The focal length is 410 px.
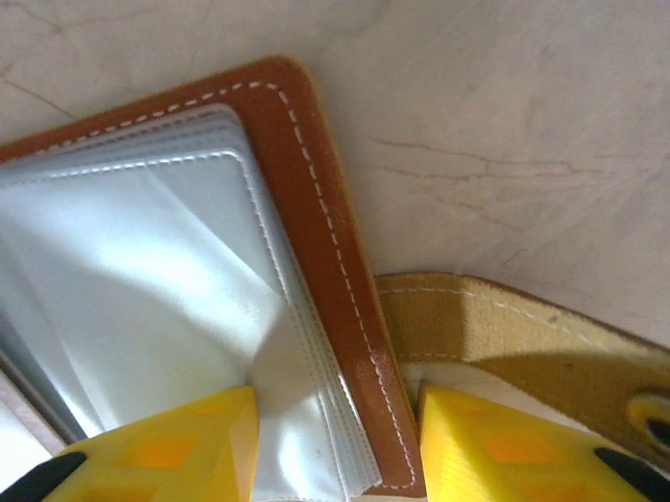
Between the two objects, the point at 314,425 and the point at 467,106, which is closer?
the point at 467,106

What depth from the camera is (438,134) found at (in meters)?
0.064

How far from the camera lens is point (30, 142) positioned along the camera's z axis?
0.235ft

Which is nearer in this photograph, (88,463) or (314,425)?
(88,463)

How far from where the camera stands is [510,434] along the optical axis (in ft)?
0.228

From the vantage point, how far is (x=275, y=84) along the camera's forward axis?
0.202ft

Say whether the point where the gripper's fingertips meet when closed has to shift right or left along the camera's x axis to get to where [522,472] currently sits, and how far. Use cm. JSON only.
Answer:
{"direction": "right", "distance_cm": 2.6}

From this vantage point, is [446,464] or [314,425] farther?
[314,425]

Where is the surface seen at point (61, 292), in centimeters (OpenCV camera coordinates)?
(-5.7, 0.8, 8.6)

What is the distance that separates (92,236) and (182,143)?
0.029 m

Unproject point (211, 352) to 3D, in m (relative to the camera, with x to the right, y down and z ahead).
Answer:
(-0.025, 0.021, 0.087)

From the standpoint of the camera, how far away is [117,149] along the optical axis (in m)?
0.069

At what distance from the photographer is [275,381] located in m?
0.087

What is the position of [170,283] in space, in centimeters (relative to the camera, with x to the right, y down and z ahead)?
(-3.2, 0.6, 8.1)

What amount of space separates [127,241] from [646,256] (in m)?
0.093

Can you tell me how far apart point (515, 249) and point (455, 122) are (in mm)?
25

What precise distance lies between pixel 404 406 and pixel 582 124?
62 mm

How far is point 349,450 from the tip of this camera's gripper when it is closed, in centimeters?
1.0

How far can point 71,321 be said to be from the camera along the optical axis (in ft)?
0.295

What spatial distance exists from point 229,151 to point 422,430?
0.223ft

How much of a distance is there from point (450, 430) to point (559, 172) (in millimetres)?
46

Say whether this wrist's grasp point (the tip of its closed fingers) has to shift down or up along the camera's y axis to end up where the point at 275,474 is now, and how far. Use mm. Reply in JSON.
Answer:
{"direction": "down", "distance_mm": 19}

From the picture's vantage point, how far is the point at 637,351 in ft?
0.231

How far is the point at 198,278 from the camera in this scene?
0.260 ft

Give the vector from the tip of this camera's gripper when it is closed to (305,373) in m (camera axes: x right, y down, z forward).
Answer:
(-0.007, -0.010, -0.009)
